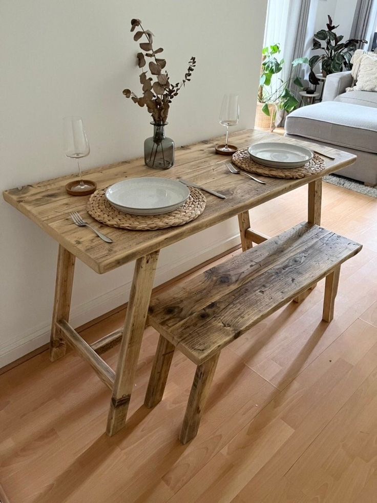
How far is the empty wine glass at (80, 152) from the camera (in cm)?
128.5
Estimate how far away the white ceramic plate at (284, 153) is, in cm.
168.9
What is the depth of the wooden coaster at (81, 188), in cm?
137.3
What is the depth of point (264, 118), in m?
4.723
